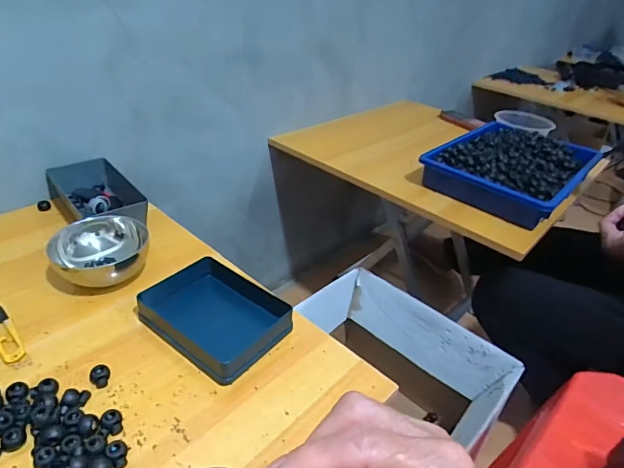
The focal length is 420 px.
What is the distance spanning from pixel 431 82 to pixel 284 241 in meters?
0.751

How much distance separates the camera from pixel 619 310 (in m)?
0.654

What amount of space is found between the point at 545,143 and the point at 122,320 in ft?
2.769

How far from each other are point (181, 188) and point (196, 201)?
5.3 centimetres

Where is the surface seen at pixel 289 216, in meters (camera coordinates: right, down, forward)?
(-0.062, -0.049, 1.170)

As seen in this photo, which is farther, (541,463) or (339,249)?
(339,249)

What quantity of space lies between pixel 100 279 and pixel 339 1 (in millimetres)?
748

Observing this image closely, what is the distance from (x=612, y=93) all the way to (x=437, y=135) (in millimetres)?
930

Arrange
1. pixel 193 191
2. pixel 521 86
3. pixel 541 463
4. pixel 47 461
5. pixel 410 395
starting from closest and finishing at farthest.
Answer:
pixel 47 461 < pixel 541 463 < pixel 193 191 < pixel 410 395 < pixel 521 86

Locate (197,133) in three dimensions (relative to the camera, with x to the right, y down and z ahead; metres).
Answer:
(-0.222, -0.196, 0.817)

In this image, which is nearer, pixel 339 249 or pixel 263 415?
pixel 263 415

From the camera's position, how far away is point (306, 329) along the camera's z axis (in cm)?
48.4

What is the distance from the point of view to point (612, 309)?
662 millimetres

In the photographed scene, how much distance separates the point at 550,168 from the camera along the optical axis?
79.6 cm

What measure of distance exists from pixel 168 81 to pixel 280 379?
55.2 cm

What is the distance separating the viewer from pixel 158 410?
38.8 centimetres

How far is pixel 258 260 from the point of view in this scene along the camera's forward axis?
1134mm

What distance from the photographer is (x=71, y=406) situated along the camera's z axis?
0.371m

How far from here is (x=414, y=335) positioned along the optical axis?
88.3 cm

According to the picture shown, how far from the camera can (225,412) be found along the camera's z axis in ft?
1.284

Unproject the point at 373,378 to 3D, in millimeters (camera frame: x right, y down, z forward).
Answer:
(64, 149, 434)

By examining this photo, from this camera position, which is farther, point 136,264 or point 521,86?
point 521,86

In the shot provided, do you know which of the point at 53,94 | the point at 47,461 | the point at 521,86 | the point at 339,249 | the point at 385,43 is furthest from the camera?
the point at 521,86
